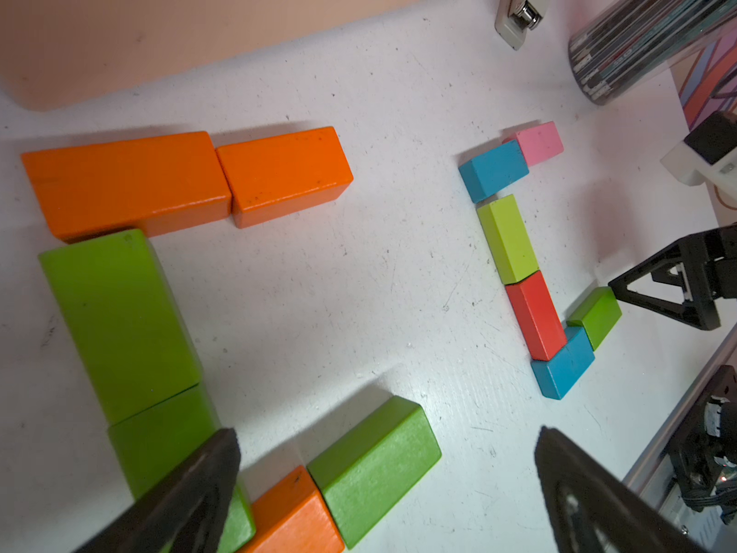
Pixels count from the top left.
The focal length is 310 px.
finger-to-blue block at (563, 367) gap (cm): 20.0
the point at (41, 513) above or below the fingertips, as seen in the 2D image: below
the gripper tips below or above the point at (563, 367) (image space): below
